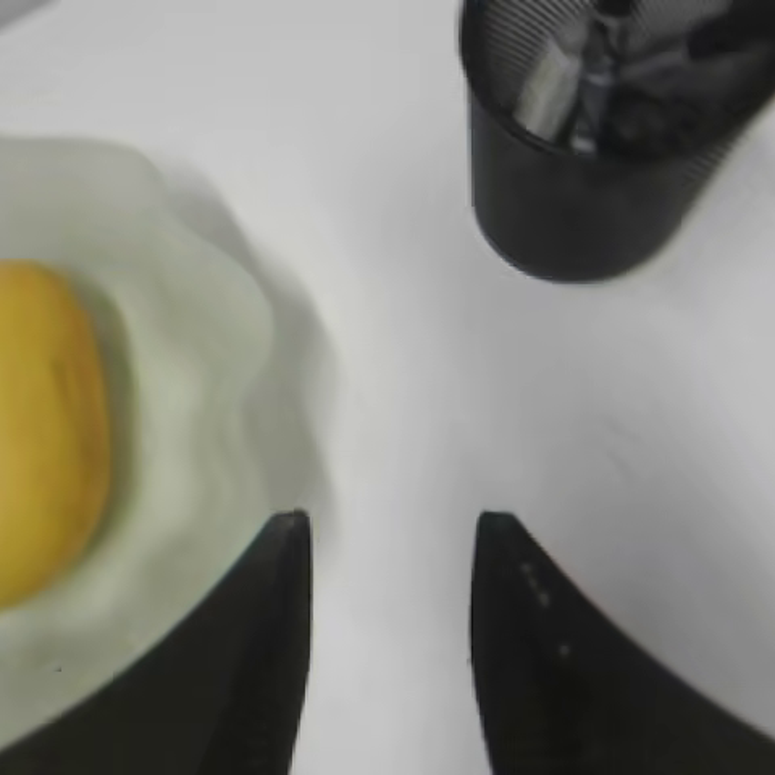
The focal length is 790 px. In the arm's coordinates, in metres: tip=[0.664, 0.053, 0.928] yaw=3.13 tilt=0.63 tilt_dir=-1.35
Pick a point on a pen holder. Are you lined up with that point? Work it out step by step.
Pen holder: at (567, 217)
Going straight down, the gripper lands at: (453, 560)
Offset right in the picture ≈ 0.037 m
Offset up in the picture ≈ 0.089 m
Picture right, in the arm's axes = (cos(yaw), sin(yaw)) = (cos(3.13), sin(3.13)) = (-1.000, 0.012)
Picture up, in the arm's axes = (-sin(yaw), cos(yaw)) = (-0.012, -1.000)
Move = offset right × picture right + offset up × picture up = 0.037 × (-1.000, 0.012) + 0.089 × (-0.012, -1.000) = (-0.038, -0.089) m
Target = tip + move = (0.664, 0.053) + (-0.038, -0.089) = (0.626, -0.036) m
Distance to move = √((-0.038)² + (-0.089)²) = 0.097 m
Lined up (within 0.02 m)? 0.097 ≥ 0.02, so no
